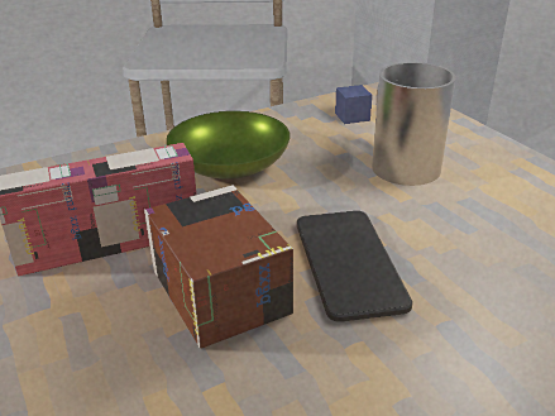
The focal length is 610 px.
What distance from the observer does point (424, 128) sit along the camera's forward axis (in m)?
0.645

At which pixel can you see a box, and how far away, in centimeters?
(89, 205), 54.4 centimeters

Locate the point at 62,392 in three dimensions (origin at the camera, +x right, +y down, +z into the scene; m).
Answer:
(-0.156, 0.134, 0.441)

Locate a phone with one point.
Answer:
[352, 267]

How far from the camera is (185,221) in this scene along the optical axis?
1.652 ft

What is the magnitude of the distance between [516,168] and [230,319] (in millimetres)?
414

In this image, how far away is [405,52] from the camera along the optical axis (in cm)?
184.3

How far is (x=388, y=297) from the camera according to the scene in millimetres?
511

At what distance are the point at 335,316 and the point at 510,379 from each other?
0.137 m

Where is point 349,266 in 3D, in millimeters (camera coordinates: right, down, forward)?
(65, 52, 548)

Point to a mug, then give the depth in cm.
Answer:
[411,122], 64.1 cm

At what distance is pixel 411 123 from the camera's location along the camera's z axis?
0.642 m

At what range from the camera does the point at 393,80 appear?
2.266 ft

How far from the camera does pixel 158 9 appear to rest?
1907 mm

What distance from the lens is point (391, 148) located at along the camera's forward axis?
2.190 ft
